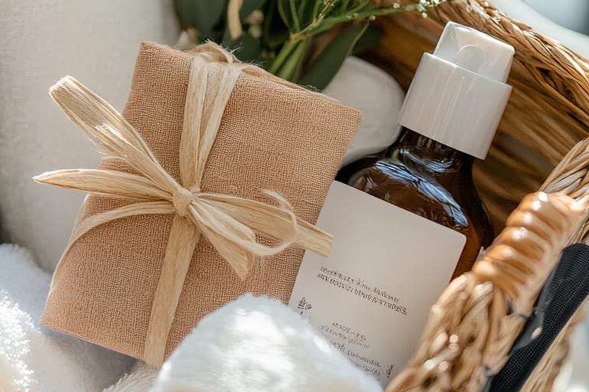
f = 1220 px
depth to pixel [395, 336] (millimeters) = 482
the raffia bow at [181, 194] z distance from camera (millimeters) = 494
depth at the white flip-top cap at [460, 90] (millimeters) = 498
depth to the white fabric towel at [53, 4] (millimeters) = 576
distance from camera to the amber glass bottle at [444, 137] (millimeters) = 500
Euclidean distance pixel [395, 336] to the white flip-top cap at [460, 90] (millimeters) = 101
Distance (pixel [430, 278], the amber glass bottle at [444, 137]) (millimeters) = 58
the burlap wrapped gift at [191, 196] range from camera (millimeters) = 493
